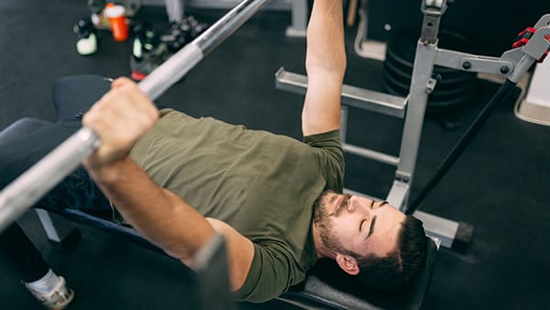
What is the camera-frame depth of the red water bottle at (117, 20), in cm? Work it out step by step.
Edges: (112, 2), (119, 41)
Real size parallel to the image plane ~ 28.9 cm
Apparent size = sqrt((119 - 112)**2 + (41 - 2)**2) = 40 px
Focal length ~ 500 px
Distance = focal length * real size / apparent size = 500 * 28.9 / 40 = 361.2 cm
